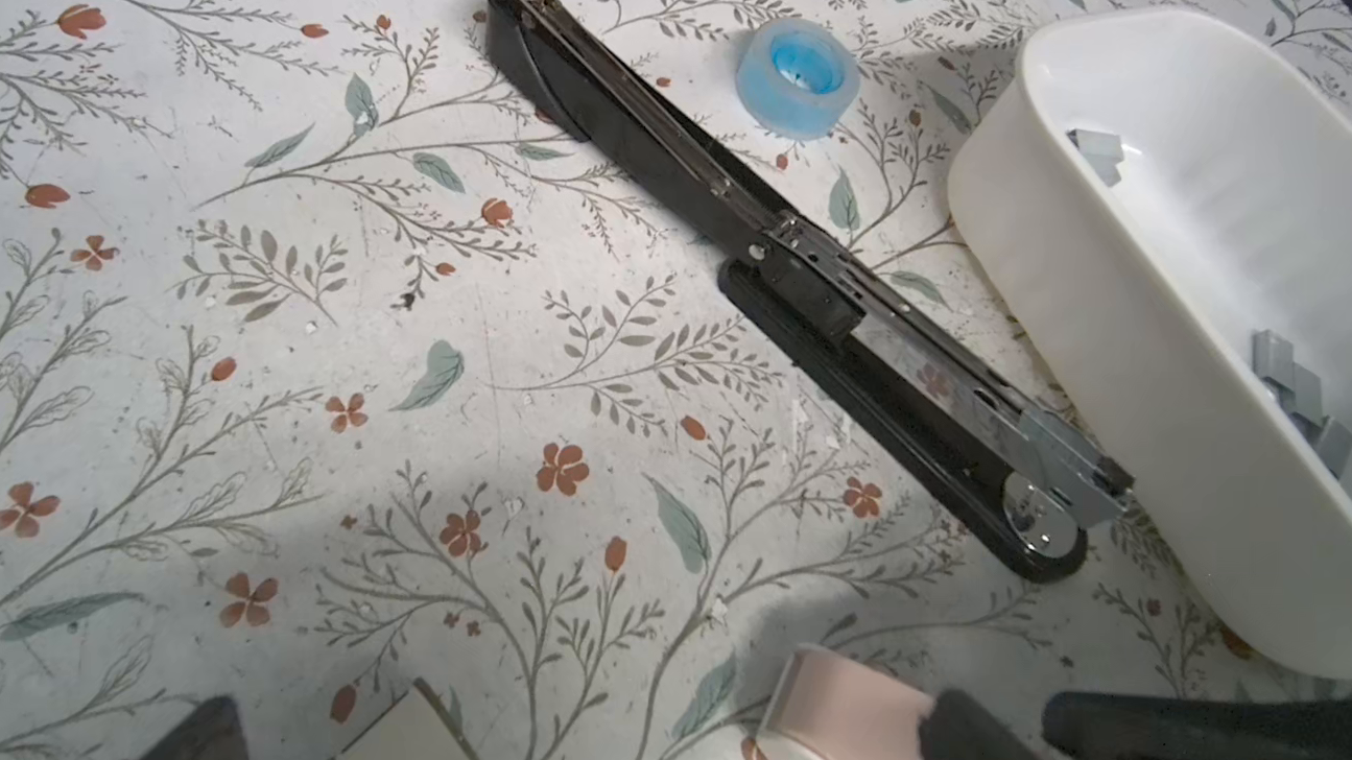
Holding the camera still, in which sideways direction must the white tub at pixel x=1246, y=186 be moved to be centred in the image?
Left.
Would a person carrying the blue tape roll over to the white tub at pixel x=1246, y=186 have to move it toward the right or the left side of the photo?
Right.
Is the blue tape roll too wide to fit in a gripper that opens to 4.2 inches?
No.
